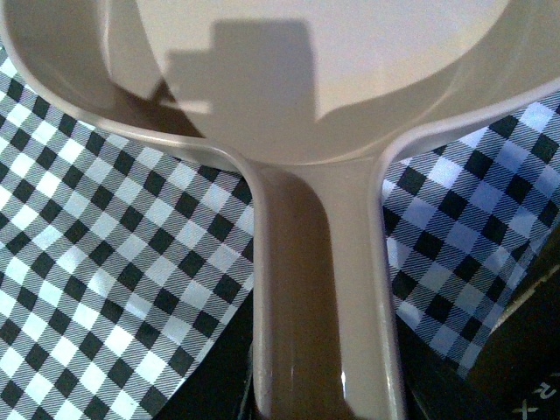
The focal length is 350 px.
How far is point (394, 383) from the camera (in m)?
0.07
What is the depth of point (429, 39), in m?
0.15
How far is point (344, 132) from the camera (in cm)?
14.5
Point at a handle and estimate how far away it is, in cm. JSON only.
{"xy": [325, 363], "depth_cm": 7.6}
